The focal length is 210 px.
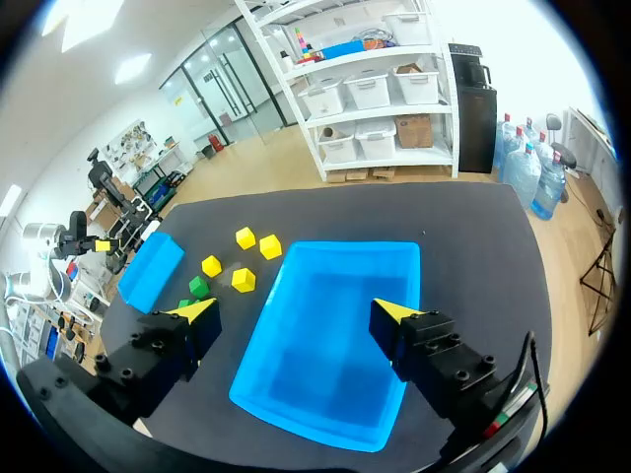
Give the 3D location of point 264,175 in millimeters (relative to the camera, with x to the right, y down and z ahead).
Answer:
(-442, -621, 2302)

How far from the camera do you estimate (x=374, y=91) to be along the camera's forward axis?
3.421 ft

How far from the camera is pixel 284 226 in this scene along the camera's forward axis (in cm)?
44.3

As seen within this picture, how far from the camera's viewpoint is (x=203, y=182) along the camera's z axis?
9.980ft

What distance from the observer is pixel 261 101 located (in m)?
3.067

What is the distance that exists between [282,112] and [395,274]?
3.540 metres

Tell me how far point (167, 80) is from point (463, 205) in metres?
5.182

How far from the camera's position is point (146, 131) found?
3082mm

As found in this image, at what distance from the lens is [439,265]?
0.257m

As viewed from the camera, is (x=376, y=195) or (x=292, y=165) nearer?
(x=376, y=195)

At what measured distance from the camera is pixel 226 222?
0.552 meters

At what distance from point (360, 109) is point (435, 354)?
1.468 meters

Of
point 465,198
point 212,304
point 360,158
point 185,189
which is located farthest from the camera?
point 185,189

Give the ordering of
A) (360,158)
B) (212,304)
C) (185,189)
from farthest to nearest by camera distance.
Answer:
(185,189), (360,158), (212,304)

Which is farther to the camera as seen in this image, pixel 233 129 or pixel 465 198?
pixel 233 129

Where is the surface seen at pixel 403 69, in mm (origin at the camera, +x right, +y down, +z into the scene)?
(639, -1026, 915)

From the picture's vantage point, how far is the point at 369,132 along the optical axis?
131.8 centimetres

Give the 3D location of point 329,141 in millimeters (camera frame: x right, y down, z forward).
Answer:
(196, -663, 1451)

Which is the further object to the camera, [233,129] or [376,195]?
[233,129]

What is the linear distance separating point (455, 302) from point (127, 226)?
3.764m

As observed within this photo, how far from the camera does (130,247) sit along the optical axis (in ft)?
8.374

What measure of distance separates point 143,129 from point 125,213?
2173 millimetres

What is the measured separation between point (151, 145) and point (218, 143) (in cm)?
154.4
